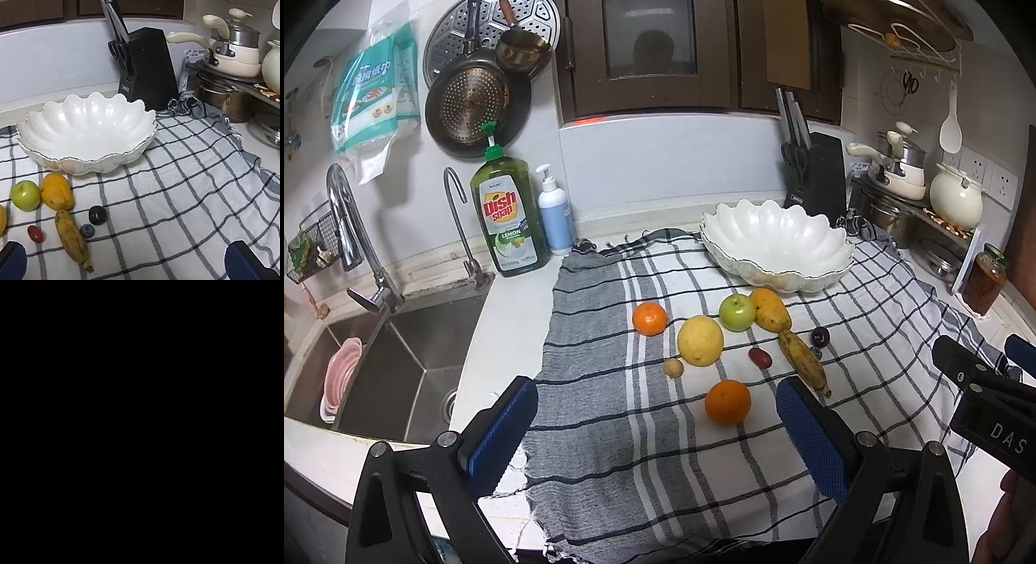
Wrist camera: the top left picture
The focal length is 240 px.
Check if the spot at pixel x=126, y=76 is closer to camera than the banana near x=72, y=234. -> no
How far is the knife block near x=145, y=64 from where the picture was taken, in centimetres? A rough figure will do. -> 58 cm
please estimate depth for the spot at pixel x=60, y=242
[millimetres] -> 300 mm
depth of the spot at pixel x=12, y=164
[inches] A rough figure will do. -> 18 in
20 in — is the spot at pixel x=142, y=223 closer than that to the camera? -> yes
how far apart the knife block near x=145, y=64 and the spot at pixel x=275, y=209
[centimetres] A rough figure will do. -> 44 cm
